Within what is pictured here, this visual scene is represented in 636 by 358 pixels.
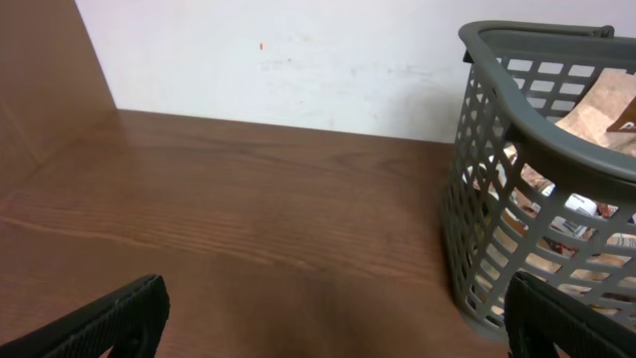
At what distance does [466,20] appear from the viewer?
530 millimetres

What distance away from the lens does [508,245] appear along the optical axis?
0.913 feet

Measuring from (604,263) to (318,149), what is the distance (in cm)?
47.4

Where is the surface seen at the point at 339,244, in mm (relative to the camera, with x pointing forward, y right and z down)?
(467, 31, 93)

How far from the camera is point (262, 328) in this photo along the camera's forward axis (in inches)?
14.56

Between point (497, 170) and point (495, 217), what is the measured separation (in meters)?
0.039

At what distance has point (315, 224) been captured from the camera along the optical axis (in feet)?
1.622

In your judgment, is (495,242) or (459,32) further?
(459,32)

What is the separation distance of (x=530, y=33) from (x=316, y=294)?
1.312ft

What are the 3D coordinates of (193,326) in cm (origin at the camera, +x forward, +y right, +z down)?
(36.9, -14.2, 16.8)

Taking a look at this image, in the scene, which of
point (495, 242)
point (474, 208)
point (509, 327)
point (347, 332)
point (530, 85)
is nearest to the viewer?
point (509, 327)

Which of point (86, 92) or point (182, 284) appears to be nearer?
point (182, 284)

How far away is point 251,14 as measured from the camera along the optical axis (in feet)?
1.883

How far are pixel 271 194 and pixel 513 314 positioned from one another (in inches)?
19.01

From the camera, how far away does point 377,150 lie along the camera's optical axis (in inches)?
25.47

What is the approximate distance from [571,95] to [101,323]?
20.01 inches

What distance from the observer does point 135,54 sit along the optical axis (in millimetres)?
652

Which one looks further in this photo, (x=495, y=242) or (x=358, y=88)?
(x=358, y=88)

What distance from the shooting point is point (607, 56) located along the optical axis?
375 millimetres

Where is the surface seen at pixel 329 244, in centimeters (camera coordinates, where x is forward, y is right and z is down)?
(46.7, 1.6, 9.3)

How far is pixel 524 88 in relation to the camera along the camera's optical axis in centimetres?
40.6

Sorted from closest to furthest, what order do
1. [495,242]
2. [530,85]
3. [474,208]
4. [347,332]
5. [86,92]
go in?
[495,242] → [474,208] → [347,332] → [530,85] → [86,92]

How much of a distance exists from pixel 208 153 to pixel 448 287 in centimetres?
46.8
